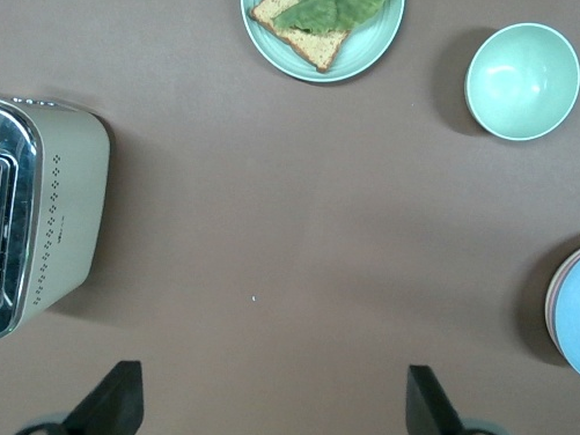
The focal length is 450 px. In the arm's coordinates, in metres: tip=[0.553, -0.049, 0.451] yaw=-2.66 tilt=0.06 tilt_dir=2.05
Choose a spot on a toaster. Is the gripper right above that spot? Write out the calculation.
Toaster: pixel (10, 216)
Where the gripper would land: (296, 215)
Error right in the picture ≈ -0.276 m
Error up in the picture ≈ 0.029 m
Picture right, in the arm's axes = (cos(yaw), sin(yaw)) = (cos(-2.66), sin(-2.66)) = (-0.886, -0.463)
Picture up, in the arm's axes = (-sin(yaw), cos(yaw)) = (0.463, -0.886)
Move = error right × picture right + error up × picture up = -0.276 × (-0.886, -0.463) + 0.029 × (0.463, -0.886) = (0.258, 0.102) m
Goal = tip + move = (0.553, -0.049) + (0.258, 0.102) = (0.811, 0.053) m
Distance to move = √(0.258² + 0.102²) = 0.277 m
Lined up (within 0.02 m)? 0.277 ≥ 0.02, so no
